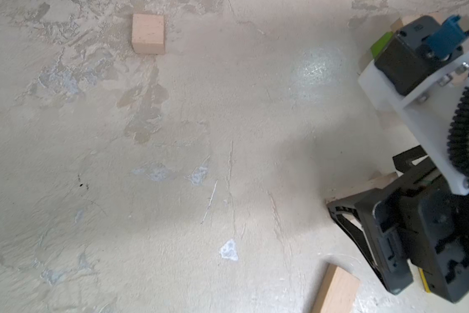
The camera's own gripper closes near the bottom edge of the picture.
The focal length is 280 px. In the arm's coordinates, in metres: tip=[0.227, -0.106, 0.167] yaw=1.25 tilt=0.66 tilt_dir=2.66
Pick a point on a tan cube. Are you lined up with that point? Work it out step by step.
Tan cube: at (148, 23)
Where the gripper would land, going straight down: (202, 244)
Offset right in the picture ≈ -0.055 m
Offset up in the picture ≈ 0.190 m
Picture right, in the arm's axes = (cos(yaw), sin(yaw)) = (cos(1.25), sin(1.25)) = (0.315, 0.949)
Picture up, in the arm's axes = (-sin(yaw), cos(yaw)) = (-0.949, 0.315)
Move = offset right × picture right + offset up × picture up = -0.055 × (0.315, 0.949) + 0.190 × (-0.949, 0.315) = (-0.198, 0.008) m
Goal = tip + move = (0.227, -0.106) + (-0.198, 0.008) = (0.029, -0.098) m
Distance to move = √((-0.198)² + 0.008²) = 0.198 m
Lined up (within 0.02 m)? 0.198 ≥ 0.02, so no
